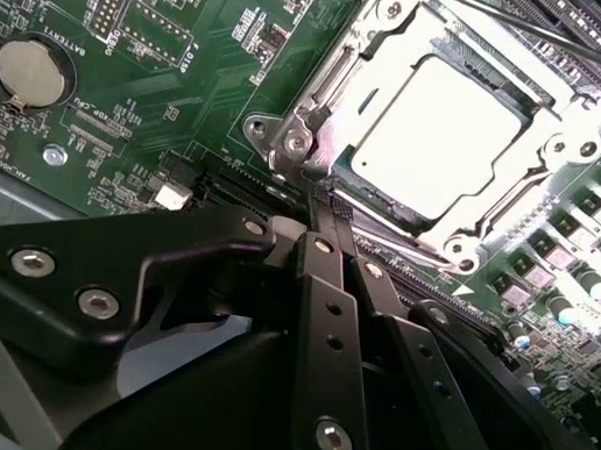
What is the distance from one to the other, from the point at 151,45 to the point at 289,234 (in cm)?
7.1

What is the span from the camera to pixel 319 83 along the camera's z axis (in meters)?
0.14

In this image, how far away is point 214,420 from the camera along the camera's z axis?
0.07 meters

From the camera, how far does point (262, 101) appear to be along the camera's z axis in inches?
5.79

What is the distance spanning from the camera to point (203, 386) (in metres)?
0.07

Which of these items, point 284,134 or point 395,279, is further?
point 395,279

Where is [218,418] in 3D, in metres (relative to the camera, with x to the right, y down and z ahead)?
(-0.012, 0.029, 0.068)

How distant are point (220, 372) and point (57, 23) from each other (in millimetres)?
118

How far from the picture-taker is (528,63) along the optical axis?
0.463 ft

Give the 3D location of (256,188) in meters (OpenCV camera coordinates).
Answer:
(-0.015, -0.012, 0.159)

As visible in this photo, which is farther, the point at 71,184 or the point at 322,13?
the point at 71,184

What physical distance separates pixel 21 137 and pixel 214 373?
4.81 inches

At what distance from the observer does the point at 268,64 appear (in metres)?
0.14

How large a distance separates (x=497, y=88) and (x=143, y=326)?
12.2 cm

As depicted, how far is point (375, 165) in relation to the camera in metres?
0.15

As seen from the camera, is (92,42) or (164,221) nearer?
(164,221)

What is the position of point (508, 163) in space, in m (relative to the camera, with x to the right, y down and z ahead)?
(0.067, -0.020, 0.150)

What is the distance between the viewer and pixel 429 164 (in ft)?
0.49

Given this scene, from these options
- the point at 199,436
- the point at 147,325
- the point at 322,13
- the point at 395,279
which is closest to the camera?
the point at 199,436

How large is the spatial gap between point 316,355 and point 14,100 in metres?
0.12

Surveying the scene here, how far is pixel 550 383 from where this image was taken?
0.688 feet

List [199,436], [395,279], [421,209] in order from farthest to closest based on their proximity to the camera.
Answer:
[395,279] > [421,209] > [199,436]

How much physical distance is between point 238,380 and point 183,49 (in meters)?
0.10
